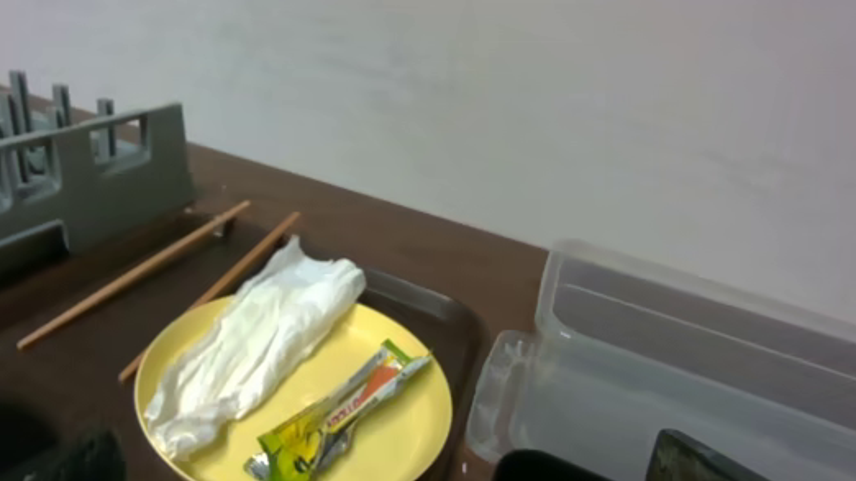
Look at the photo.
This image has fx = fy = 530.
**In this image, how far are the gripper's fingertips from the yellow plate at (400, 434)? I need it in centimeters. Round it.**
About 23 cm straight-line.

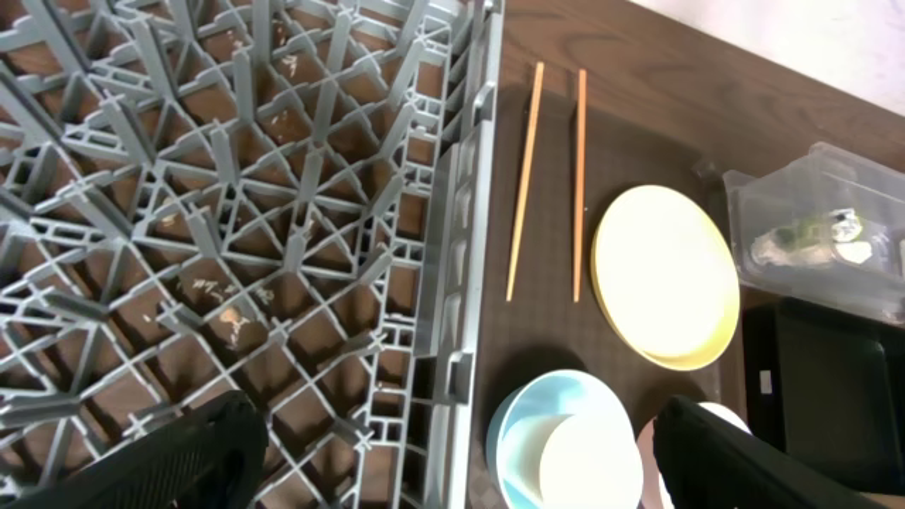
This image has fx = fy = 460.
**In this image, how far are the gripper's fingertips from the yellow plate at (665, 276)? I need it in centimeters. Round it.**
About 43 cm straight-line.

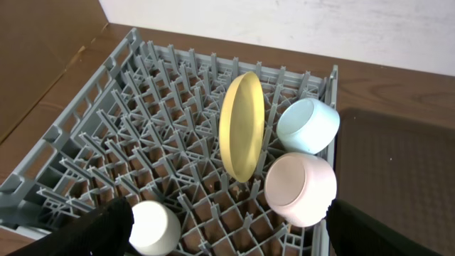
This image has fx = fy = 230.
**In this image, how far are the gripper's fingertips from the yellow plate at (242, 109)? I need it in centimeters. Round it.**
About 32 cm straight-line.

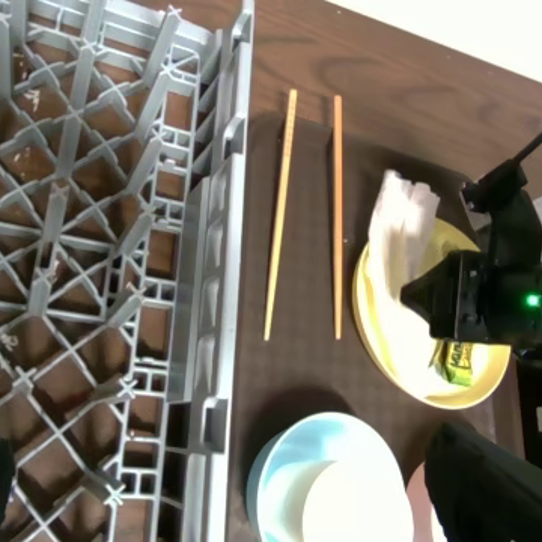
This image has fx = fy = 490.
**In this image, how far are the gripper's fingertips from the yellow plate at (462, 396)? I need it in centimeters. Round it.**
About 43 cm straight-line.

